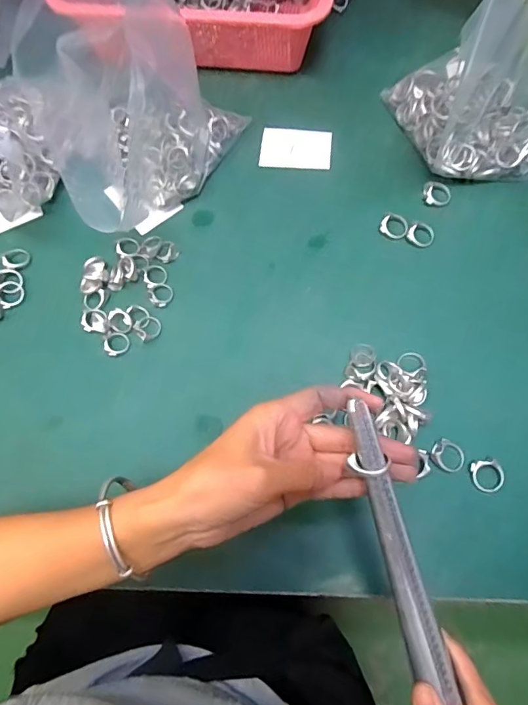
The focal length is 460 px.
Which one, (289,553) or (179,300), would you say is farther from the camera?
(179,300)

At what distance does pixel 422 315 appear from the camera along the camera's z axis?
1.411 feet

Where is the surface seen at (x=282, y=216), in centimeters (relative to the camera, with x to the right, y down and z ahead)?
(1.9, -14.0, 48.3)

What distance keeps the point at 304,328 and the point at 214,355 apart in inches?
3.42

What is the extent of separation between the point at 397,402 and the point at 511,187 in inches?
11.01

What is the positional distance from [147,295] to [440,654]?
35.8 centimetres

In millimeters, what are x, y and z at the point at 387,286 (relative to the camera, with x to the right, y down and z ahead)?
(117, -62, 442)

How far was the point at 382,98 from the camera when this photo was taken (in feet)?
1.737

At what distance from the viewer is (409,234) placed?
0.457 m

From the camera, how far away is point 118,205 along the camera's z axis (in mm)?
472

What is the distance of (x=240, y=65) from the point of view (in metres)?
0.547

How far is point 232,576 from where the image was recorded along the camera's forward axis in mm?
352

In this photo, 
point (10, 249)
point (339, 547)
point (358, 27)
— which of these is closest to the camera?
point (339, 547)

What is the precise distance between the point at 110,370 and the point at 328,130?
349mm

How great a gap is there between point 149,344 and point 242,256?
12.9 centimetres

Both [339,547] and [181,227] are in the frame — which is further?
[181,227]

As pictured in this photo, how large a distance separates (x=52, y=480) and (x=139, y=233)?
0.821 ft

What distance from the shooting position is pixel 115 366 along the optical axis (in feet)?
1.366

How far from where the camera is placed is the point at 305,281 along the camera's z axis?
0.450 m

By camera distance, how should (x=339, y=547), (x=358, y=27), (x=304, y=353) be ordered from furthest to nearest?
1. (x=358, y=27)
2. (x=304, y=353)
3. (x=339, y=547)

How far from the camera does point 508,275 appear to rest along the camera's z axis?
45.0cm

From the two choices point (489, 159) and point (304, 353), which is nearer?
point (304, 353)

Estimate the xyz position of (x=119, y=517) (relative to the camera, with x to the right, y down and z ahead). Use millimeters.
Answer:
(-82, 94, 257)
